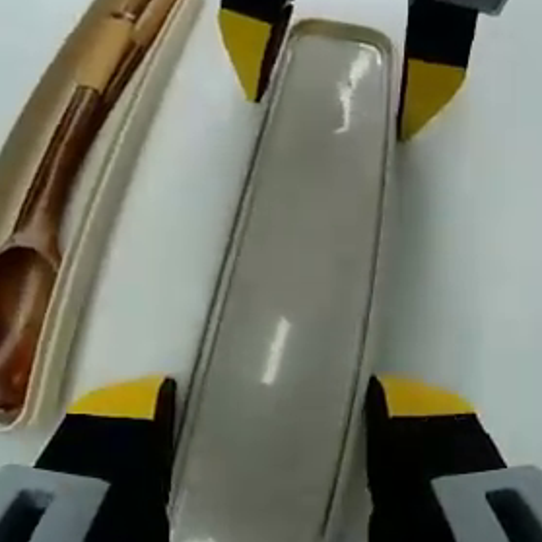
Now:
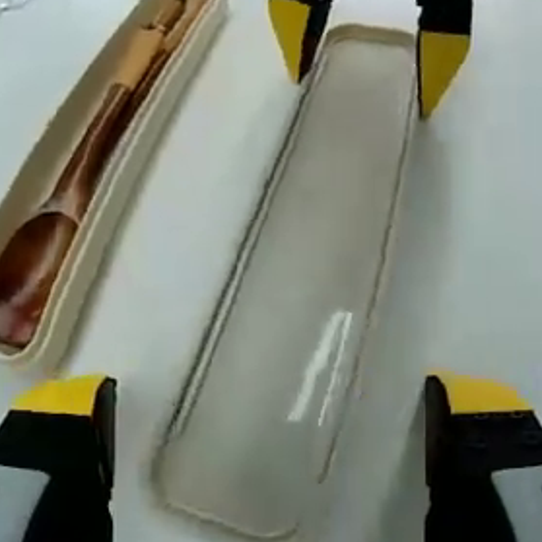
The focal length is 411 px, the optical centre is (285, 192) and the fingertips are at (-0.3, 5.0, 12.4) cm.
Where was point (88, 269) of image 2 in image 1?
[74, 306]
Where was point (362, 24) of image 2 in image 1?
[325, 19]
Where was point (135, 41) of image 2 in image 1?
[101, 33]
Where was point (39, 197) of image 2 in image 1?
[3, 227]
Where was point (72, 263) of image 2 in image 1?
[59, 300]
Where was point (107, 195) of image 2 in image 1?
[89, 218]
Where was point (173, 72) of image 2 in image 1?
[153, 68]
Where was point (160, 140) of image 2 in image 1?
[139, 152]
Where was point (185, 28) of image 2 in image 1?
[160, 17]
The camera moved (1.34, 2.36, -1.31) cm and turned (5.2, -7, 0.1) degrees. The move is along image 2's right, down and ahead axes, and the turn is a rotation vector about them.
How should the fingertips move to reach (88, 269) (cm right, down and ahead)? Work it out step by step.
In image 1: (74, 306)
Lens distortion: too large to triangulate
Depth by eye ≈ 14.1 cm
Right of the camera ≈ -7.5 cm
Down from the camera ≈ 2.9 cm
Offset = (right, down, depth) − fingertips = (-7.5, 2.9, 14.1) − (-0.3, 5.0, 12.4) = (-7.2, -2.1, 1.7) cm
Between the fingers? no
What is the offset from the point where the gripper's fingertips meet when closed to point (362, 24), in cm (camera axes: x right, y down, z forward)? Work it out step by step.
In image 1: (325, 19)
Lens distortion: large, but it mostly cancels out here
Without the rotation = (325, 19) rotated by (-5.2, 7, -0.1) degrees = (374, 58)
Parallax in y = 58 − 24 = 34 px
Pixels from centre = 58 − 192 = -134 px
Depth = (focal length × move down − pixels from centre × move ahead) / parallax = (411 × 2.36 − (-134) × (-1.31)) / 34 = (969.96 − 175.54) / 34 = 794.42 / 34 = 23.4 cm
Right of the camera ≈ 4.7 cm
Down from the camera ≈ -10.3 cm
Offset = (right, down, depth) − fingertips = (4.7, -10.3, 23.4) − (-0.3, 5.0, 12.4) = (5.0, -15.3, 11.0) cm
Between the fingers? no
